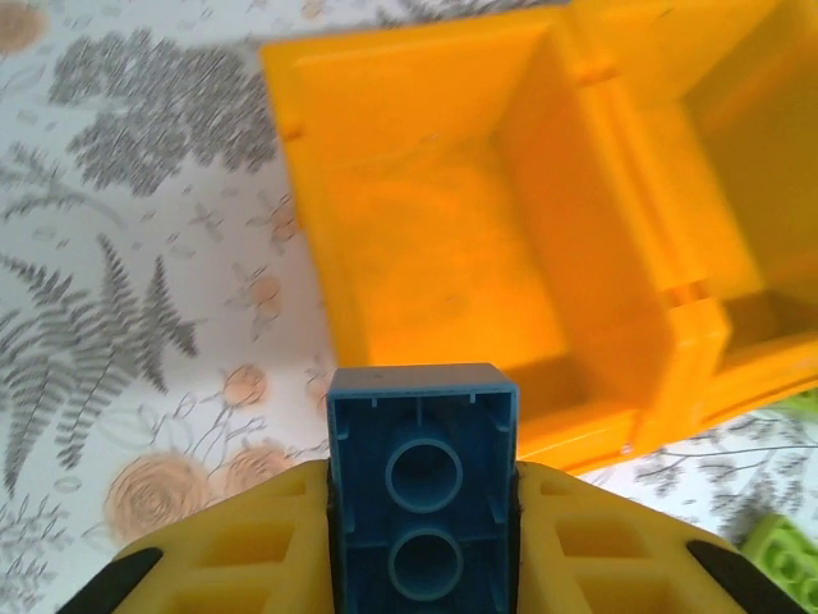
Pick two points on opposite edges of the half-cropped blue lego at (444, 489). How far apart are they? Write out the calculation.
True size ≈ 3.0 cm
Edge pixels: (334, 489), (513, 489)
Size in pixels = 513 − 334 = 179 px
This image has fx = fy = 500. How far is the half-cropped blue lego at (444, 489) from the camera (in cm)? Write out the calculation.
Depth = focal length × true size ÷ size in pixels = 500 × 3.0 ÷ 179 = 8.4 cm
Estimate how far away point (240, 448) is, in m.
0.212
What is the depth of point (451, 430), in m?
0.090
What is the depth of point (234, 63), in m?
0.254
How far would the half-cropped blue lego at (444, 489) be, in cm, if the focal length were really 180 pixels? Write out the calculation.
Depth = focal length × true size ÷ size in pixels = 180 × 3.0 ÷ 179 = 3.0 cm
